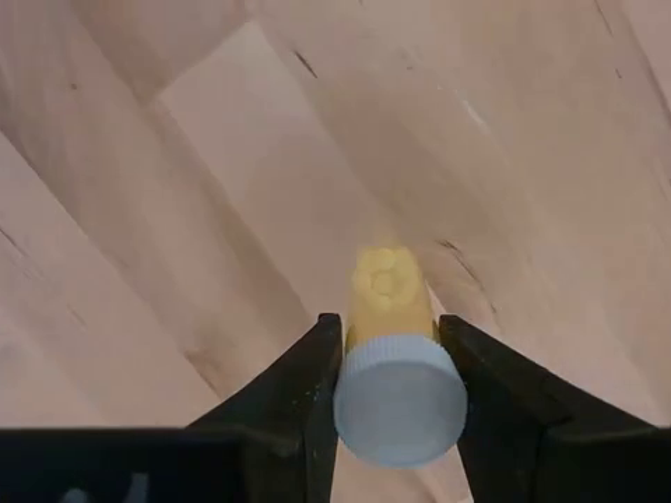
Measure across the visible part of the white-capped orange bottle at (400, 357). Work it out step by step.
Actual size ≈ 1.9 cm
Endpoints: (344, 357), (449, 357)
Apparent size = 449 - 344 = 105 px
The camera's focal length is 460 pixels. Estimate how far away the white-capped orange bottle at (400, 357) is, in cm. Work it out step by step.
Distance = focal length × actual size / apparent size = 460 × 1.9 / 105 = 8.3 cm
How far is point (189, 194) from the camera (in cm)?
15.4
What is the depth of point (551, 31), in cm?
13.5
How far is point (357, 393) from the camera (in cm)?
8.1
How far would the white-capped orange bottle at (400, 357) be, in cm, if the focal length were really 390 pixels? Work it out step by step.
Distance = focal length × actual size / apparent size = 390 × 1.9 / 105 = 7.1 cm
